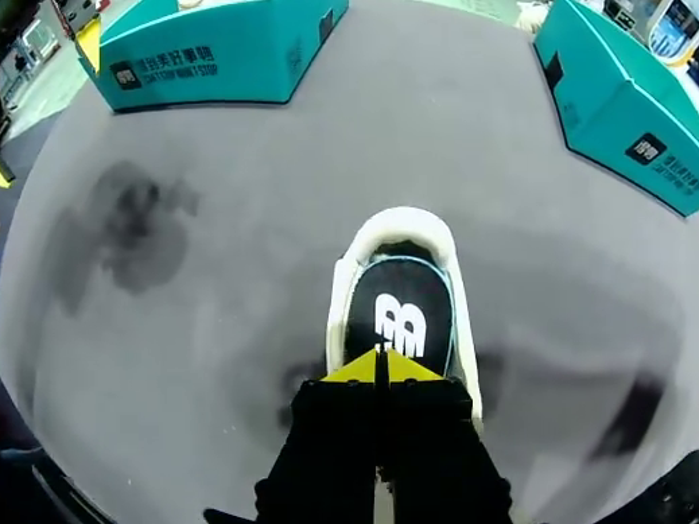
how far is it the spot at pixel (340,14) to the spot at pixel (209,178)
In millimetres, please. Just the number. 348
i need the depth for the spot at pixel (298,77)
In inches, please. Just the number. 11.4
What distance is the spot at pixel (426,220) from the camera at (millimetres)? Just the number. 126
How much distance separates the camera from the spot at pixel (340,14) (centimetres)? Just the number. 33.9
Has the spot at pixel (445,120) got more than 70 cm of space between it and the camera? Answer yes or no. no
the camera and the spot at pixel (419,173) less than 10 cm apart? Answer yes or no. no
